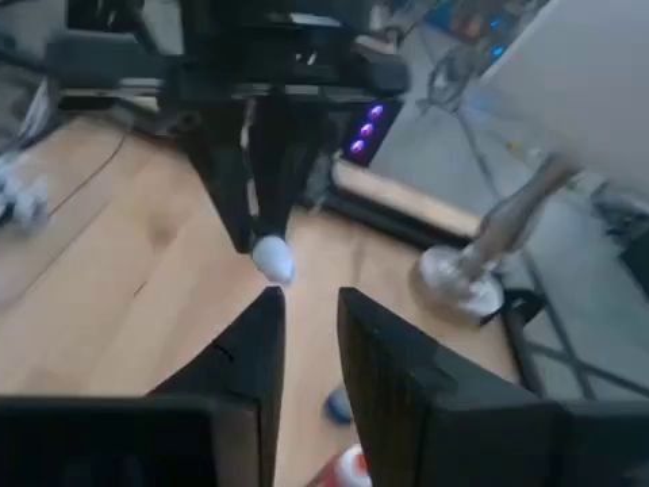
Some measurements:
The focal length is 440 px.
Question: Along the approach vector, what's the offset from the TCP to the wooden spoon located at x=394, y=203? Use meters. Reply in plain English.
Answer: No wooden spoon in view, so I can't say.

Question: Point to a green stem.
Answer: I don't see the green stem anywhere in the frame.

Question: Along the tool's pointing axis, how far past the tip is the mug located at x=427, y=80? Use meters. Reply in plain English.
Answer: No mug in view, so I can't say.

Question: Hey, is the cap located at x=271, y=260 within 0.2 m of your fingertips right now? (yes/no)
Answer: Yes.

